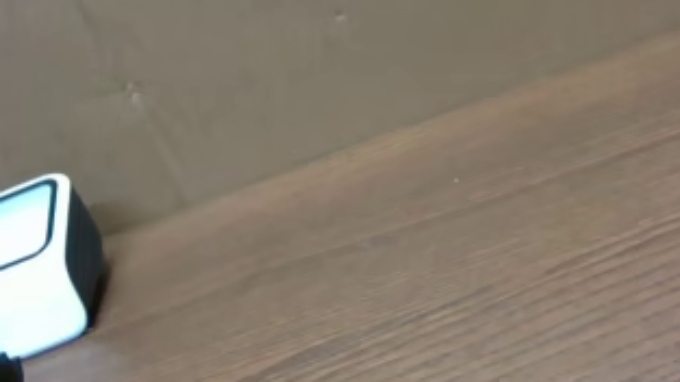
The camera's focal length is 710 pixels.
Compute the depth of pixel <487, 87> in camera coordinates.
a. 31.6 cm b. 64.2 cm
b

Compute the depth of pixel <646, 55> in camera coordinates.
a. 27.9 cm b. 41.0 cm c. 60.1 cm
c

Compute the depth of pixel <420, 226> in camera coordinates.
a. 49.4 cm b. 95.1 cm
a

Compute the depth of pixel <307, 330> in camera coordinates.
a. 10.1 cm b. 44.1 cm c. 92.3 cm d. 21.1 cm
b

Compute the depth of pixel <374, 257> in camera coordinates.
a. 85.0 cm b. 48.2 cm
b

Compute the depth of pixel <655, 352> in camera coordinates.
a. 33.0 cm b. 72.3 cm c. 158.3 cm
a

